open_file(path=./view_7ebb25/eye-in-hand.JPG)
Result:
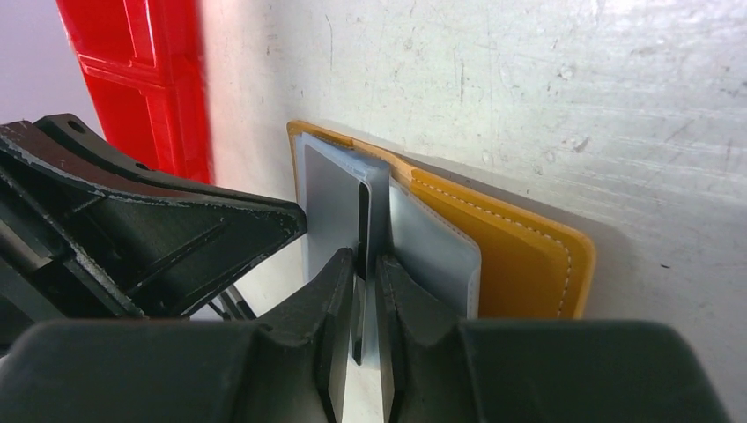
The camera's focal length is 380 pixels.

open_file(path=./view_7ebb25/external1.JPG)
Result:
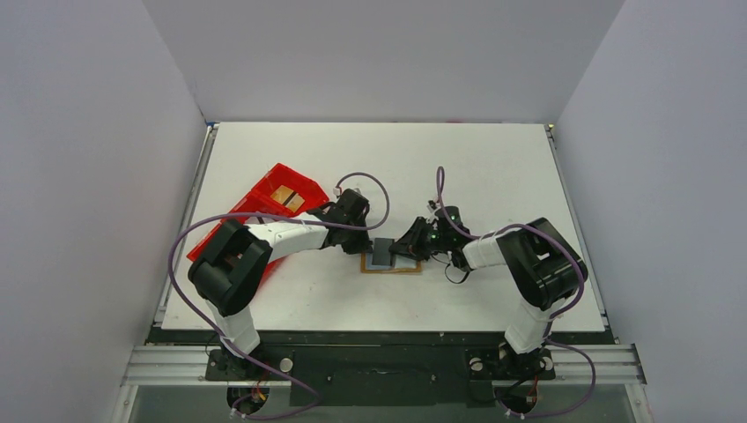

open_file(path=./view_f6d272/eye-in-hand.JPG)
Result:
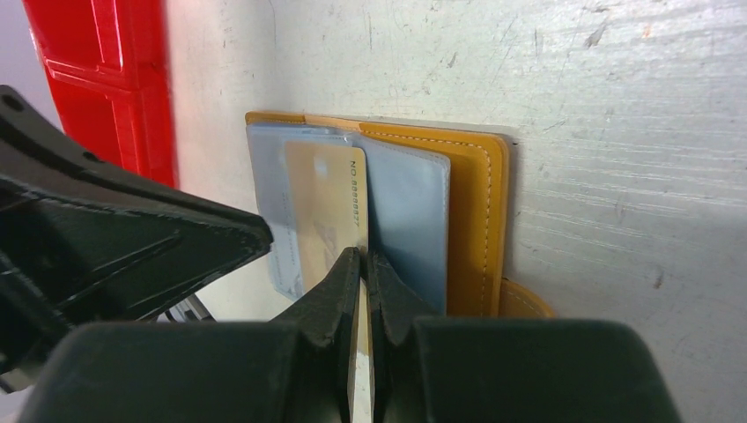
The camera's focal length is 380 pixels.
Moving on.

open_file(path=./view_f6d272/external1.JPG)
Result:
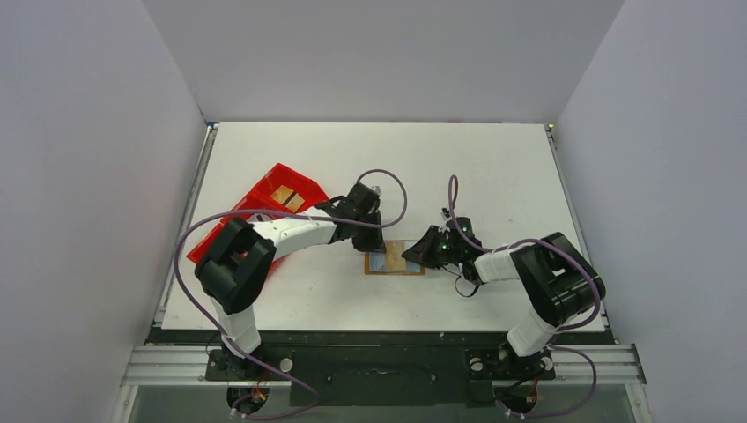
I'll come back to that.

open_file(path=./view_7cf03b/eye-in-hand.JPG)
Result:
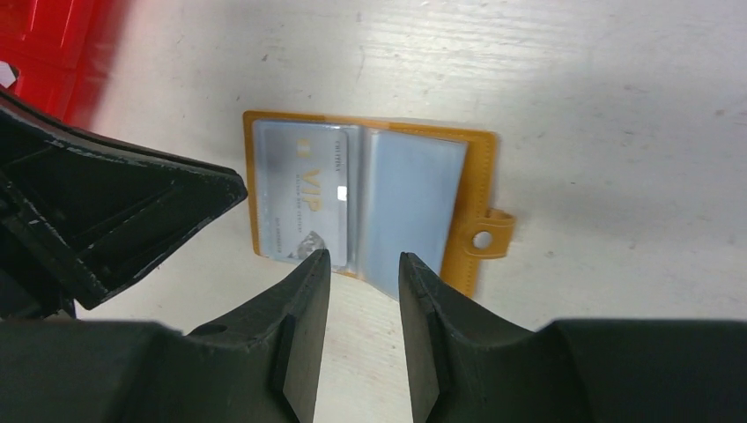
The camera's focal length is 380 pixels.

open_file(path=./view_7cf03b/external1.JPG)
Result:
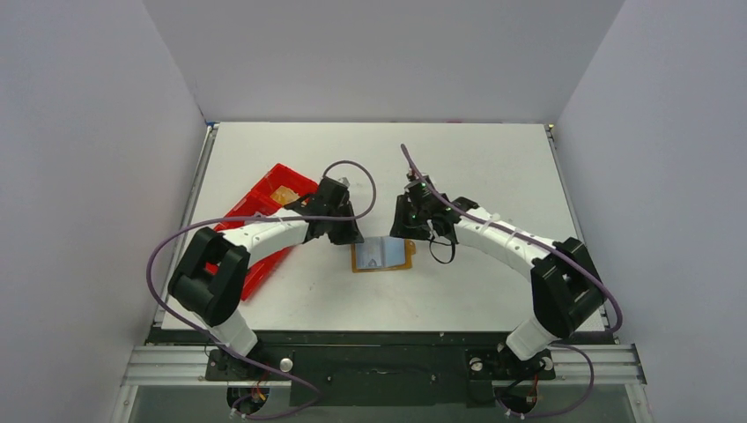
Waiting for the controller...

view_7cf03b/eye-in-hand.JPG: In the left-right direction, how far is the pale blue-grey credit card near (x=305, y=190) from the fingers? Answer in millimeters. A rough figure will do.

left 39 mm

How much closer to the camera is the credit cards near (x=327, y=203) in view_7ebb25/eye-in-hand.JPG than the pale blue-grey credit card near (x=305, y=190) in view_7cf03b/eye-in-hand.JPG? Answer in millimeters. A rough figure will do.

76 mm

